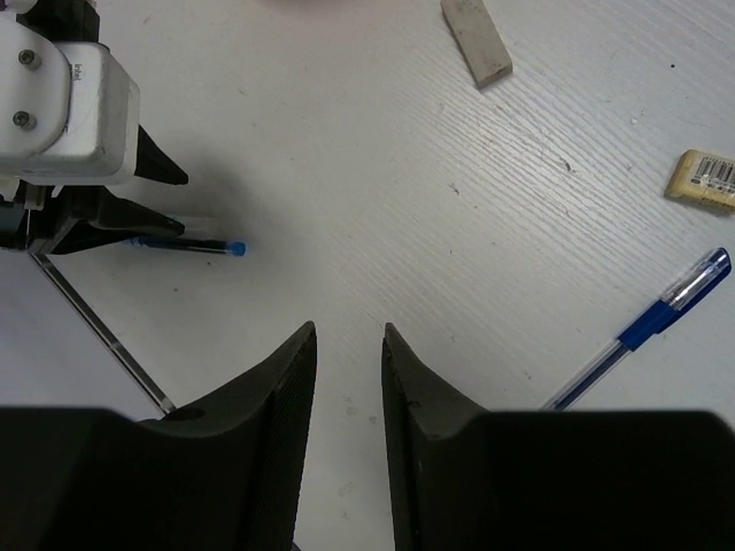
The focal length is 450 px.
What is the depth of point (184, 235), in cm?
32.2
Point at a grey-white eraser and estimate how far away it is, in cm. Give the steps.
Position in the image: (477, 41)
Opposite edges: (458, 45), (495, 27)
Apparent size = sqrt((495 - 458)**2 + (45 - 27)**2) = 41 px
Real size ~ 2.1 cm
Distance from the camera = focal length * real size / apparent size = 450 * 2.1 / 41 = 23.0 cm
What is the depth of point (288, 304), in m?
0.301
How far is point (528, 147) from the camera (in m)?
0.251
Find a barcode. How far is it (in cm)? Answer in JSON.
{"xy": [703, 179], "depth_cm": 21.5}
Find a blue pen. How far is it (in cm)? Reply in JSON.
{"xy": [643, 331], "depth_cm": 23.0}
